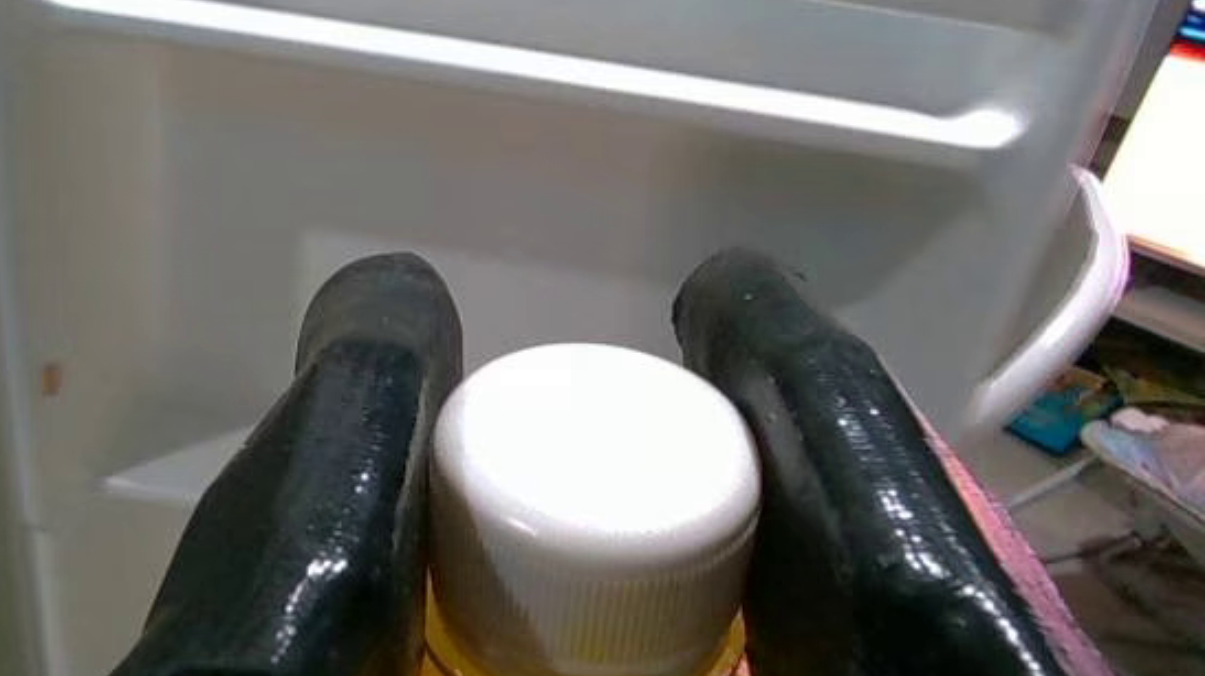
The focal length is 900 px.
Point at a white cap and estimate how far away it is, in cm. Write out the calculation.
Position in the image: (595, 472)
Edges: (433, 499), (748, 552)
Size in the image = √((748 − 433)² + (552 − 499)²) = 319 px
Real size ≈ 2.4 cm
Depth = focal length × real size / size in the image = 900 × 2.4 / 319 = 6.8 cm
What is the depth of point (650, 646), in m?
0.068
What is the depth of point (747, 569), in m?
0.072
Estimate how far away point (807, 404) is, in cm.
6.7
